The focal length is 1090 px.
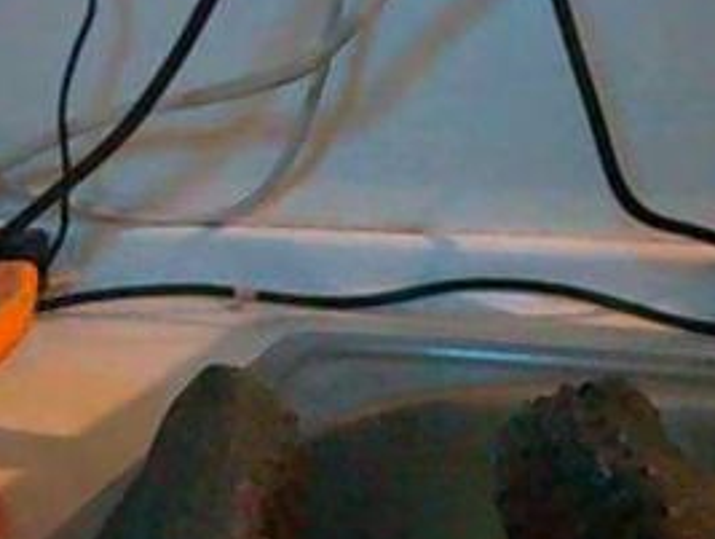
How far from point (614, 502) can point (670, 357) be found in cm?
37.8

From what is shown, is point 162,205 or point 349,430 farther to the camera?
point 162,205

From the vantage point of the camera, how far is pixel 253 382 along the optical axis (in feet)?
0.326

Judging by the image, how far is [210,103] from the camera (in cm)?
50.1

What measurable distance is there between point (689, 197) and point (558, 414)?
423 millimetres

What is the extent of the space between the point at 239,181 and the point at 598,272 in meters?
0.182

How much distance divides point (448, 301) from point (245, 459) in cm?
43.2

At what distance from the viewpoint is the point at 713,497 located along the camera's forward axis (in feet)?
0.254

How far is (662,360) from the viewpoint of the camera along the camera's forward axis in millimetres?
438

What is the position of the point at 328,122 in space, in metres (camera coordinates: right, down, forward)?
(-0.014, -0.071, 0.527)

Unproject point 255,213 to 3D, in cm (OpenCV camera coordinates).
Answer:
(-5.2, -2.8, 54.5)

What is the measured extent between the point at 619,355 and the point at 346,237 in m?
0.151

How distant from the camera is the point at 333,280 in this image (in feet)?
1.723

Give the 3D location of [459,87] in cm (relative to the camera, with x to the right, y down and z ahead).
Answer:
(4.8, -8.5, 51.1)

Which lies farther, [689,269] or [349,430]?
[689,269]

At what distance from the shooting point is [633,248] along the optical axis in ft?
1.638

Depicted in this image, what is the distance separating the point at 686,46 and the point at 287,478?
440 millimetres

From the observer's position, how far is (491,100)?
509 mm

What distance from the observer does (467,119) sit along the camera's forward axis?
1.682ft

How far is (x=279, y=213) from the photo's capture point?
1.778 feet
